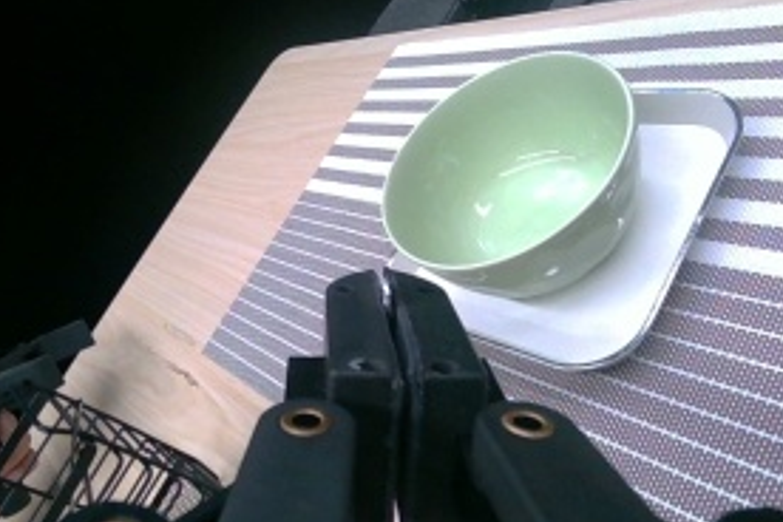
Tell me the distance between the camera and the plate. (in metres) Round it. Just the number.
0.28
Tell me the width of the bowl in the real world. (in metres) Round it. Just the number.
0.12
